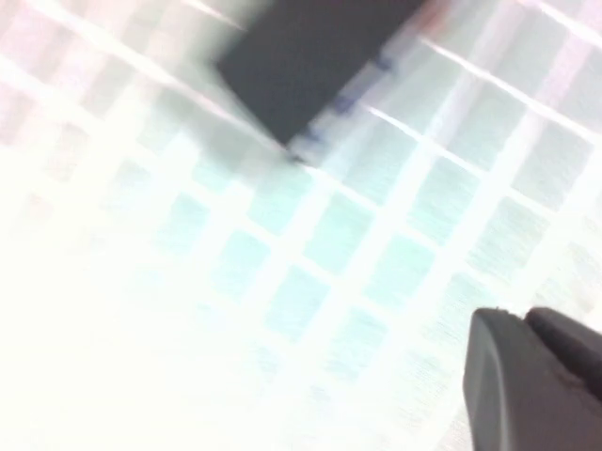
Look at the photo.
Work out how far the case located at column 307, row 60 is from the camera's viewpoint. Measure in cm.
28.5
what depth is the point at column 244, row 173 at
Measure in cm.
32.6
Compute the depth of the point at column 504, row 28 in camera coordinates. Measure in cm.
30.7
What distance is there between the case located at column 307, row 60 and the point at column 244, row 173? Measure in cm.
7.5
Find the distance between the point at column 504, row 28 and the point at column 275, row 182. Measure in cm.
14.9
From where this photo was taken, how far away is the point at column 377, row 132? Measure in cm.
31.4
Compare the depth of the point at column 457, row 26 and the point at column 516, row 411; which is closer to the camera?
point at column 516, row 411
